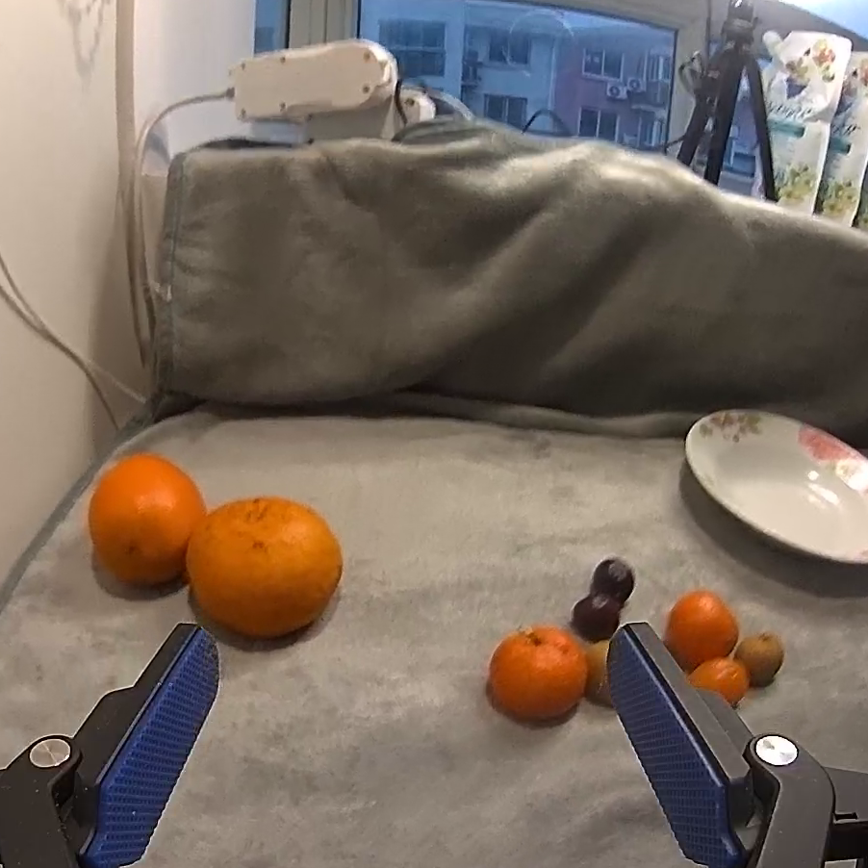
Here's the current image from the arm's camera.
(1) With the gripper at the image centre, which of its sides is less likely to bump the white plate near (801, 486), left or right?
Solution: Left
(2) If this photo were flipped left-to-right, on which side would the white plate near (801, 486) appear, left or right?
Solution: Left
